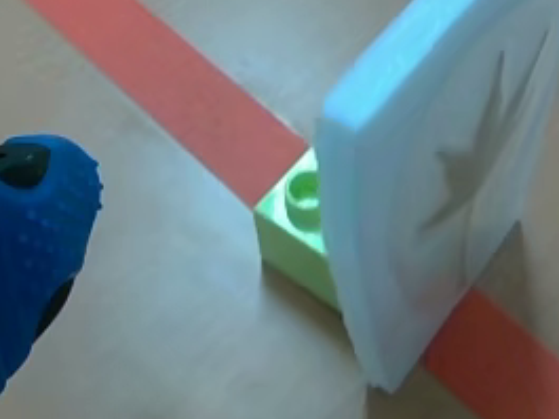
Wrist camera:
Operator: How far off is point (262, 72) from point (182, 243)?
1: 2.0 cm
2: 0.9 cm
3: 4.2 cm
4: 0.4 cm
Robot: 3
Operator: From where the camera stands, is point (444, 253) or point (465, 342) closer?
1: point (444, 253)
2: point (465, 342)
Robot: 1
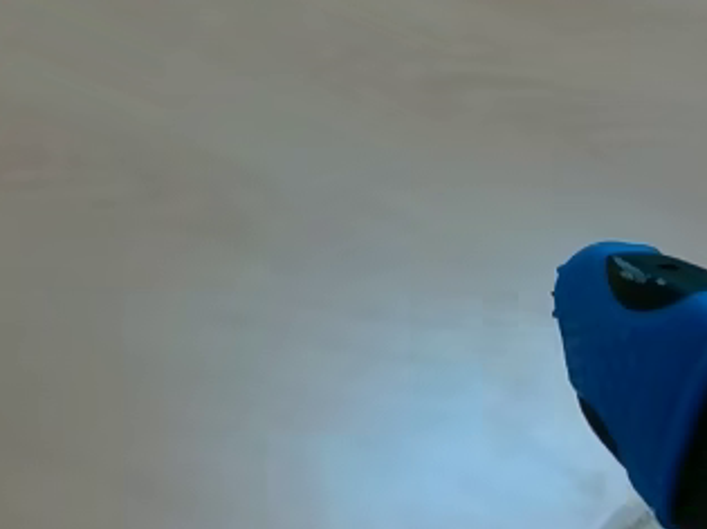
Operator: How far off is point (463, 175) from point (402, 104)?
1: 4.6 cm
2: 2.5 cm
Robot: 1
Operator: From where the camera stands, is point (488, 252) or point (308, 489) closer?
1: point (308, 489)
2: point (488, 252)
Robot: 1
